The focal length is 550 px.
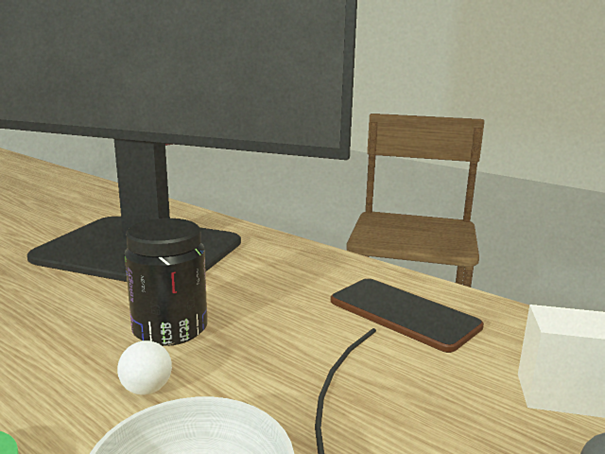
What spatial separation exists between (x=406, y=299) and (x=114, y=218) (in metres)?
0.438

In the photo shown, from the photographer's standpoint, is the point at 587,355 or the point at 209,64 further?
the point at 209,64

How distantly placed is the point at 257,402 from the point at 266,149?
0.912 ft

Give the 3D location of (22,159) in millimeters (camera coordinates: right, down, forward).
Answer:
(-591, -143, 1170)

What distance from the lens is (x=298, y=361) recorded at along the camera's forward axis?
0.470 metres

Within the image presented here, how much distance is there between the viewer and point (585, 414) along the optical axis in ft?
1.347

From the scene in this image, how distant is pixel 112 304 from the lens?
56.3 cm

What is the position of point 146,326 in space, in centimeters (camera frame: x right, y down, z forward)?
(-13.5, 8.6, 47.9)

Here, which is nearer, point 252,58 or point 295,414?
point 295,414

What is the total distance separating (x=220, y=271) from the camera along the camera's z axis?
64.3 centimetres

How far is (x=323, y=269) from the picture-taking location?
0.656m

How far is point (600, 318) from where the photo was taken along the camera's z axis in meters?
0.418

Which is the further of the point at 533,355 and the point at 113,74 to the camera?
the point at 113,74

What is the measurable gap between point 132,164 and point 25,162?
605mm

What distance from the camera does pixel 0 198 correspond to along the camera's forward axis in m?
0.902

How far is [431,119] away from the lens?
2.057 m

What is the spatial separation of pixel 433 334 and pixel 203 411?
230 millimetres

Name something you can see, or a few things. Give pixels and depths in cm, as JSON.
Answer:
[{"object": "jar", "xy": [166, 281], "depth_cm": 46.3}, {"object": "ball", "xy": [145, 367], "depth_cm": 40.5}, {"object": "monitor", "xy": [174, 95], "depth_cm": 61.0}, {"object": "phone", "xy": [408, 314], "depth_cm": 53.6}]
